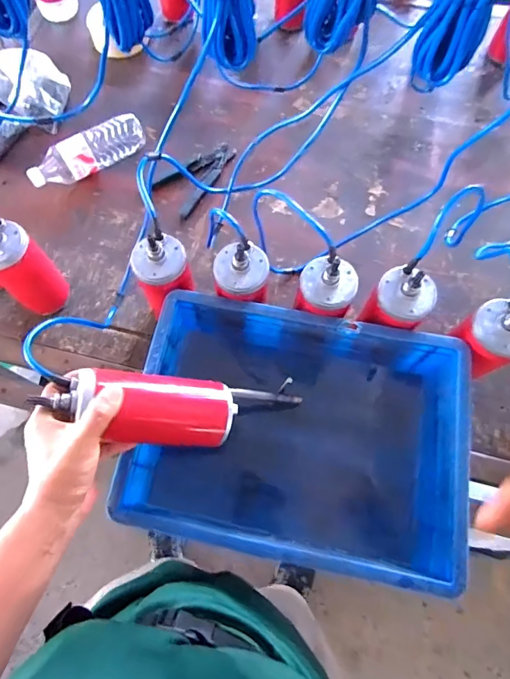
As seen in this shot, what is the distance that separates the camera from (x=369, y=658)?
1250mm

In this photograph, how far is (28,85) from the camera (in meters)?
0.822

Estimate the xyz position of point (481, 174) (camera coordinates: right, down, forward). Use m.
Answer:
(0.424, -0.311, 0.830)

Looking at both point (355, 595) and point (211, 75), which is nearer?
point (211, 75)

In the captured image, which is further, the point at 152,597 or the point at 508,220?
the point at 508,220

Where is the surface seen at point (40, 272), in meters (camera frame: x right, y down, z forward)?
(-0.310, -0.098, 0.610)

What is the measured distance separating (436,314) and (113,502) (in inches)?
23.15

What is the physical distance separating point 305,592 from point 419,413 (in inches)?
34.45

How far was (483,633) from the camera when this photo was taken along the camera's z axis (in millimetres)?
1256

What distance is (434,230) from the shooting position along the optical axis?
1.617 ft

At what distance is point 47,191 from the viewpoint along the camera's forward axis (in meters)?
0.786

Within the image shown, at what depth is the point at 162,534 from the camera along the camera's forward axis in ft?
4.049

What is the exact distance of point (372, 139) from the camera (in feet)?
2.821

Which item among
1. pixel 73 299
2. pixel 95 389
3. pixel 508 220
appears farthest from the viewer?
pixel 508 220

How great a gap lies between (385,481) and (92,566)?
1057 millimetres

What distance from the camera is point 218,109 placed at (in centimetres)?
88.5

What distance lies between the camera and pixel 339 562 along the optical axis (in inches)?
19.44

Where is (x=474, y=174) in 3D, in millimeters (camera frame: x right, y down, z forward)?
(413, -311, 831)

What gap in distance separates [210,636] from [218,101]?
916mm

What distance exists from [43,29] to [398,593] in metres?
1.735

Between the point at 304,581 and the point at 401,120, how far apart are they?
119.5cm

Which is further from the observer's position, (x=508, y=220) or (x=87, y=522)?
(x=87, y=522)

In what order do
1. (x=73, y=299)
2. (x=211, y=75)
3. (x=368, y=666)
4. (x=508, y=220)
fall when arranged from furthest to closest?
(x=368, y=666), (x=211, y=75), (x=508, y=220), (x=73, y=299)
